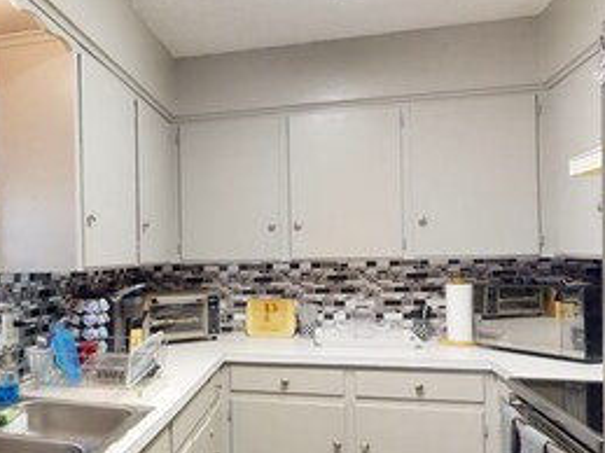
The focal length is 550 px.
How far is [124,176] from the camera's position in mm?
2218

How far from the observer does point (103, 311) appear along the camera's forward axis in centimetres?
223

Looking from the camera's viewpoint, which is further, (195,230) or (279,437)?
(195,230)

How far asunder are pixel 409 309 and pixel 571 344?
2.85ft

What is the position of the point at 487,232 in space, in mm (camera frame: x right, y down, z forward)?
(833, 42, 2865)

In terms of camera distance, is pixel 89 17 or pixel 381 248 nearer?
pixel 89 17

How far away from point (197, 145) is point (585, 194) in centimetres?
179

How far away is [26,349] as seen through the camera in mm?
1848

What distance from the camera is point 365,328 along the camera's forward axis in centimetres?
302

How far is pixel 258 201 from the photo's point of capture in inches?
115

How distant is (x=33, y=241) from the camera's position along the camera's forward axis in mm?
1744

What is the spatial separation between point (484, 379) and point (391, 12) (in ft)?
5.52

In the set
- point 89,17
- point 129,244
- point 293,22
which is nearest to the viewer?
point 89,17

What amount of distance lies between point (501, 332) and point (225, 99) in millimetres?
1788

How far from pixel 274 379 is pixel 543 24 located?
6.74ft

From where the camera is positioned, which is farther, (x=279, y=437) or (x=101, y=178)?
(x=279, y=437)

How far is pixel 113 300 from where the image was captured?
2274 mm

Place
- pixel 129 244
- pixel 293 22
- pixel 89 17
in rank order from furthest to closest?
pixel 293 22
pixel 129 244
pixel 89 17

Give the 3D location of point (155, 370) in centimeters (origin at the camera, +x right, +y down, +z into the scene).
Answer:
(-56, 53, 190)

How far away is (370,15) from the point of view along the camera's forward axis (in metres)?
2.71

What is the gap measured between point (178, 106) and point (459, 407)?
6.67 ft

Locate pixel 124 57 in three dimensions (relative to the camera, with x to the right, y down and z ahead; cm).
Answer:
(-76, -71, 222)

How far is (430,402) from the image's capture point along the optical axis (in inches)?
96.0
